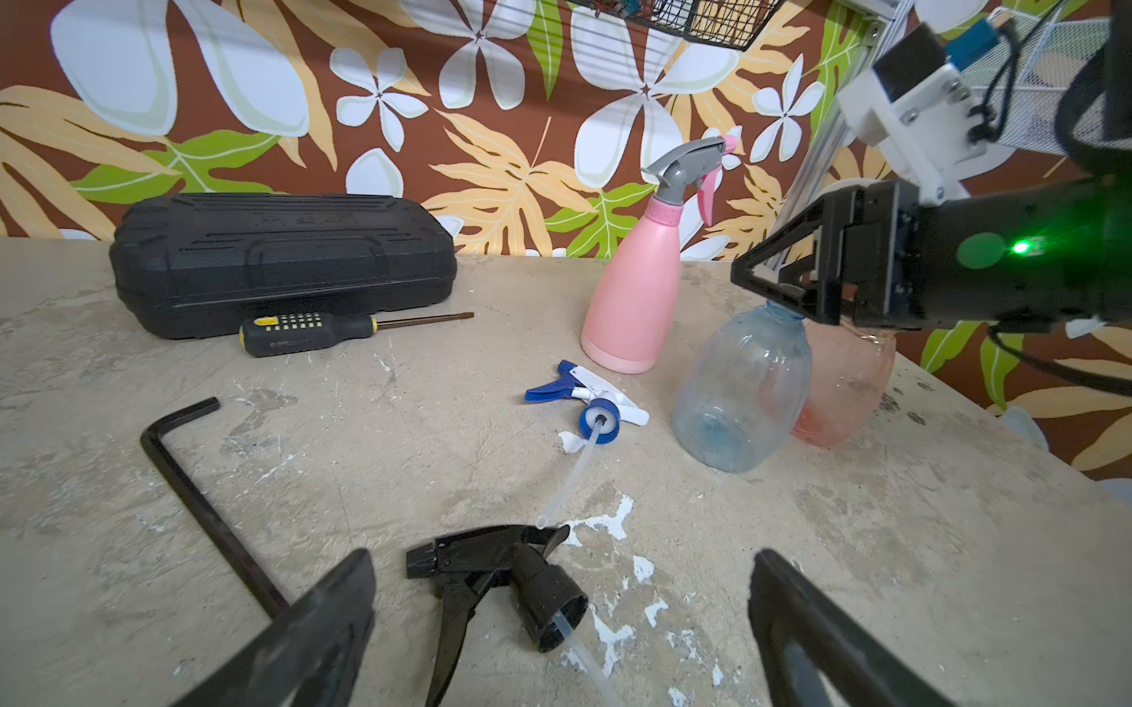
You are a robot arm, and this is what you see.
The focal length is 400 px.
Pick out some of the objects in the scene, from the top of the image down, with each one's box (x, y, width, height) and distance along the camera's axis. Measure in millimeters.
1. pink spray bottle: [581, 136, 157, 238]; 369 mm
2. black plastic case: [110, 194, 346, 145]; 280 mm
3. black screwdriver: [240, 312, 234, 45]; 297 mm
4. clear pink plastic bottle: [792, 319, 104, 128]; 333 mm
5. blue and white spray nozzle: [524, 360, 125, 84]; 313 mm
6. black spray nozzle: [406, 525, 182, 182]; 205 mm

